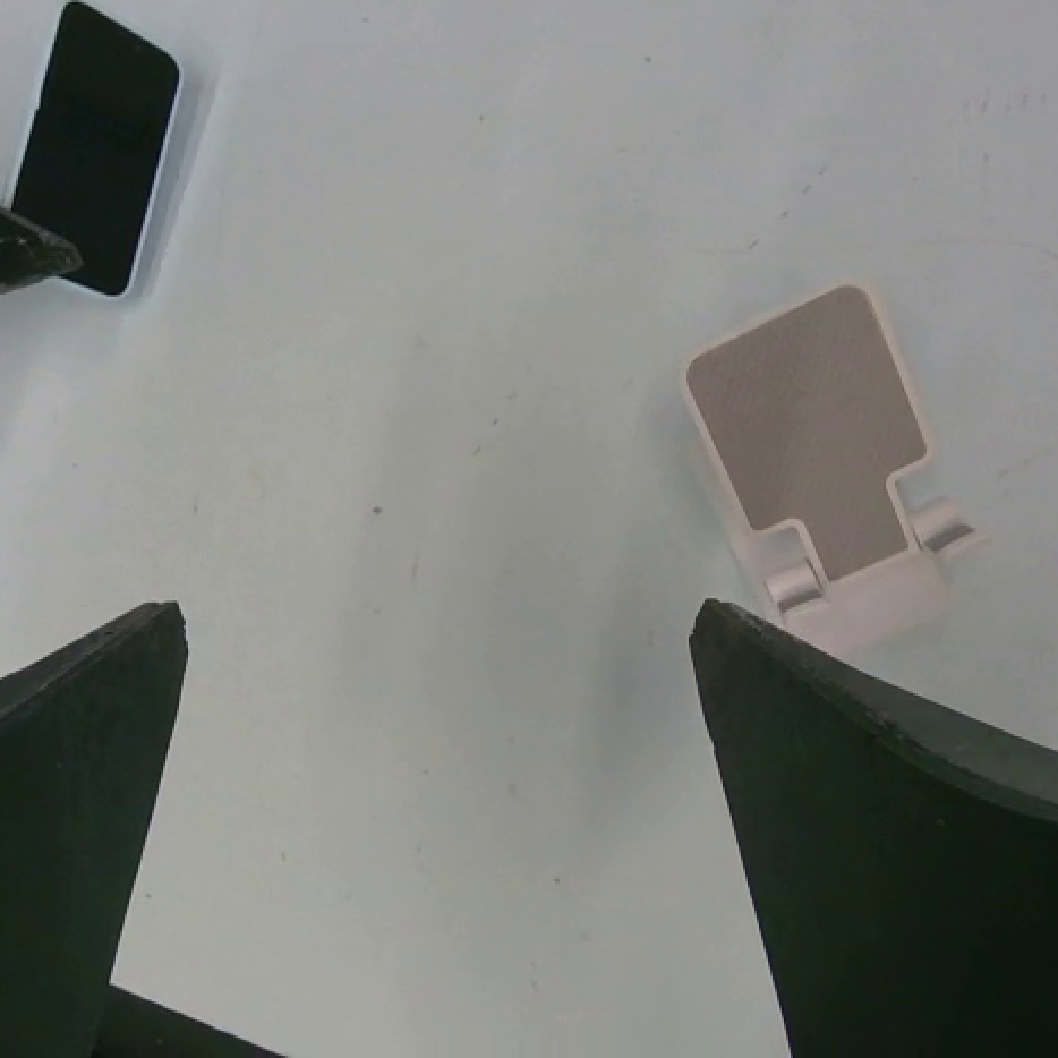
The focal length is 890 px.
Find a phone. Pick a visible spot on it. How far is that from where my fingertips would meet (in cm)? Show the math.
Where the fingertips would meet: pixel (435, 621), depth ≈ 14.9 cm
Phone: pixel (94, 157), depth ≈ 49.6 cm
Ahead = object depth - fingertip depth = 49.6 - 14.9 = 34.7 cm
Right of the fingertips ≈ -19.6 cm
Down from the fingertips ≈ -22.2 cm
Distance = sqrt(ahead^2 + right^2 + down^2) = sqrt(34.7^2 + (-19.6)^2 + (-22.2)^2) = 45.6 cm
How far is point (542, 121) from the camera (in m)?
0.456
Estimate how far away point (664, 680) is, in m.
0.372
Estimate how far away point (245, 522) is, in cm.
45.8
